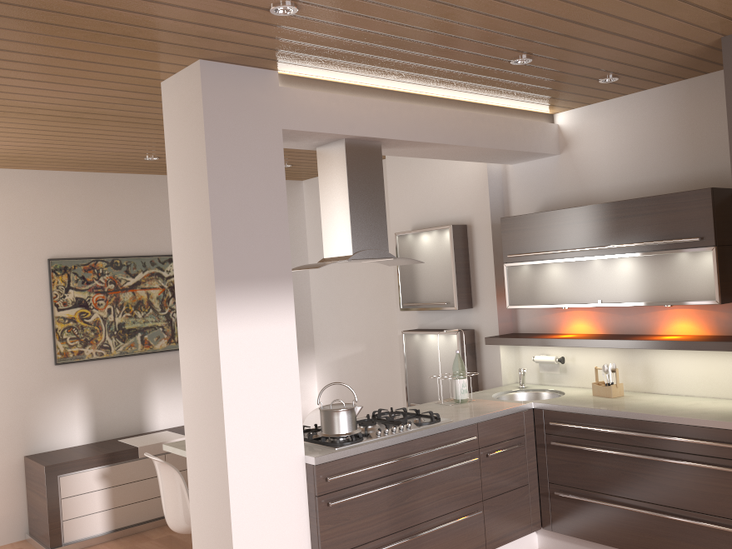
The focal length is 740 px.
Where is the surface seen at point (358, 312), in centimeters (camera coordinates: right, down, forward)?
(-7, 34, 653)

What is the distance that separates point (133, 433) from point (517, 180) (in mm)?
3580

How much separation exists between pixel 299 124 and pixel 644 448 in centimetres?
242

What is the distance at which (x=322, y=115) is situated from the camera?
3606 mm

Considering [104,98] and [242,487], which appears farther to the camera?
[104,98]

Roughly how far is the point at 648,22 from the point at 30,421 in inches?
190

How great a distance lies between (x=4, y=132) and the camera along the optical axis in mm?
4310

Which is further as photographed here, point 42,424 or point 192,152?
point 42,424

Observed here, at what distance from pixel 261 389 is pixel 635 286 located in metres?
2.17

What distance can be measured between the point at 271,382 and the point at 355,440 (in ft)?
1.84

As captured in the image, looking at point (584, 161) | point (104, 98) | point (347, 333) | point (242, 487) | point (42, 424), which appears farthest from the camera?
point (347, 333)

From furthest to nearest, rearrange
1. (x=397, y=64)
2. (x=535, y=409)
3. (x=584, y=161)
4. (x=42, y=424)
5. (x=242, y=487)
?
(x=42, y=424)
(x=584, y=161)
(x=535, y=409)
(x=397, y=64)
(x=242, y=487)

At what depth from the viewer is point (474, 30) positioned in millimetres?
3064

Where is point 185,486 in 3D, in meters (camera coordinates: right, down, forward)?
(-0.94, 1.11, 3.85)

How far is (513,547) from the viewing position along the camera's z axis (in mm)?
4323

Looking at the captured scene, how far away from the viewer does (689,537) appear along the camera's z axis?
3670mm

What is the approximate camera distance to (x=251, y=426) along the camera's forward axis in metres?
3.27

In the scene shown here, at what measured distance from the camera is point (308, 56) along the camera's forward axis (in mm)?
3260

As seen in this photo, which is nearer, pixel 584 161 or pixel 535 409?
pixel 535 409

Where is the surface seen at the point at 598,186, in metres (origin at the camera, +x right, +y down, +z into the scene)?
(1.45, -0.55, 4.61)

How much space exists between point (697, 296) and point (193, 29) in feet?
9.17

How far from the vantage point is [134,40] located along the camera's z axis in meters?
2.91

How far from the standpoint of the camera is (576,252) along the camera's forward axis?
14.4 feet
